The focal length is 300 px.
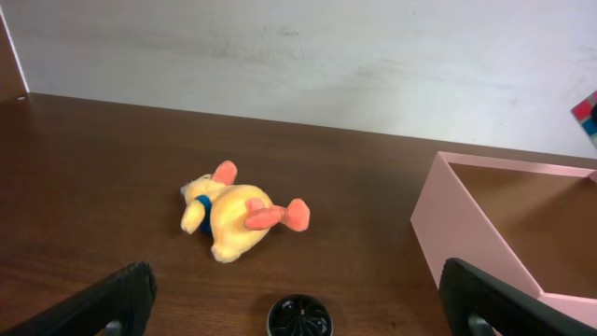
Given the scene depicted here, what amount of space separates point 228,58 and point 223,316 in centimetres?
45.4

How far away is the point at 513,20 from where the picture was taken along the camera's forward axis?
0.508 m

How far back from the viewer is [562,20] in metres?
0.505

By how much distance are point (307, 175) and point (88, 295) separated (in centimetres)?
39.6

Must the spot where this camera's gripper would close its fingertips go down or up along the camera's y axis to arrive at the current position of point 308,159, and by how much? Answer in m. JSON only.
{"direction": "up", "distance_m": 0.049}

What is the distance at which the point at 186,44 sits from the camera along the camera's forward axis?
0.551m

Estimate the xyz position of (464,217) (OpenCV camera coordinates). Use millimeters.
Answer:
(152, 45, 275)

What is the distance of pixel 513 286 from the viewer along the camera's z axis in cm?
20.5

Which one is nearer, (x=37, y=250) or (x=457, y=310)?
(x=457, y=310)

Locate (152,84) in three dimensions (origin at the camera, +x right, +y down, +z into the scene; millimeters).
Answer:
(-284, -165, 592)

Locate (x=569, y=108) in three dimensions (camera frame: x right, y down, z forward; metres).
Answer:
(0.531, -0.116, 0.584)

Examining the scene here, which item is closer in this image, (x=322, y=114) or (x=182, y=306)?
(x=182, y=306)

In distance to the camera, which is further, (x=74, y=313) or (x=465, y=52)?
(x=465, y=52)

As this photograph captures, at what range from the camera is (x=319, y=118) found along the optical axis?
617 millimetres

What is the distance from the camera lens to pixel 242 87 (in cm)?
58.9

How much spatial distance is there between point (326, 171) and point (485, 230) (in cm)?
25.9

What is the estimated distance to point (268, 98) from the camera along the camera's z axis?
1.967 feet

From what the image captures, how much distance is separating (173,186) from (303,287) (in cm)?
22.2

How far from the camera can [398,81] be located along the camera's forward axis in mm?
570

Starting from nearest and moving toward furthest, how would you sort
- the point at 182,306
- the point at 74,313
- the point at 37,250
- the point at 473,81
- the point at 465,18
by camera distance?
the point at 74,313, the point at 182,306, the point at 37,250, the point at 465,18, the point at 473,81

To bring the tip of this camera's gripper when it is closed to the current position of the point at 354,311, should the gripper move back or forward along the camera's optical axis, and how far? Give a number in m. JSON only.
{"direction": "forward", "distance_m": 0.178}

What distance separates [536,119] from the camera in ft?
1.958

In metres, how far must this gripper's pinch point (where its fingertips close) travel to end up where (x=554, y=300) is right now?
0.187

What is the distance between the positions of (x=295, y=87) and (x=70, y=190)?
0.395 metres

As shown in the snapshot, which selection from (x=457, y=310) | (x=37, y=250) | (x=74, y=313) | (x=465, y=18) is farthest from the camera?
(x=465, y=18)

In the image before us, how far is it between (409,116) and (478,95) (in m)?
0.132

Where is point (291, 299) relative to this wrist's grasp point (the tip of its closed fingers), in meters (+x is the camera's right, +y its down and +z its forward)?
(-0.004, 0.075, 0.158)
